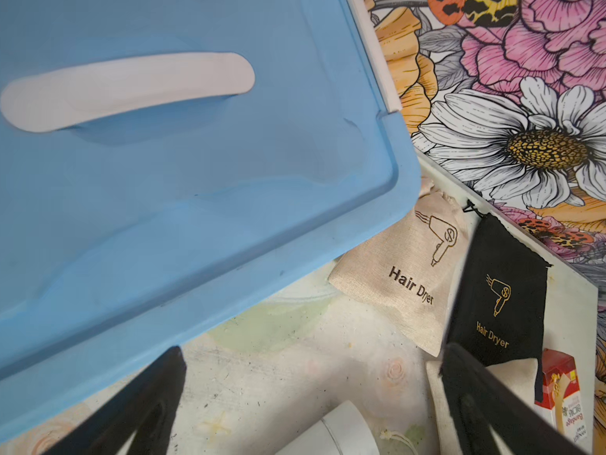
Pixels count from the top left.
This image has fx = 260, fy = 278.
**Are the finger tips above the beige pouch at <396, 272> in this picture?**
Nope

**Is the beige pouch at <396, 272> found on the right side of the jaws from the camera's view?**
Yep

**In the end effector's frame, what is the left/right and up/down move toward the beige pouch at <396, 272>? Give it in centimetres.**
Right: 9.9 centimetres, down: 12.0 centimetres

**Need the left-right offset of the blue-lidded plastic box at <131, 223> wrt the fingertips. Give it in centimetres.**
Left: 9.0 centimetres

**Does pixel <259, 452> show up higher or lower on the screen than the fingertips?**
Lower

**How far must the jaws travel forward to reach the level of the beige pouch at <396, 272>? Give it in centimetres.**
19.7 centimetres

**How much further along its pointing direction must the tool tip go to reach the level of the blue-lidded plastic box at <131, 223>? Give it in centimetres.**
4.9 centimetres

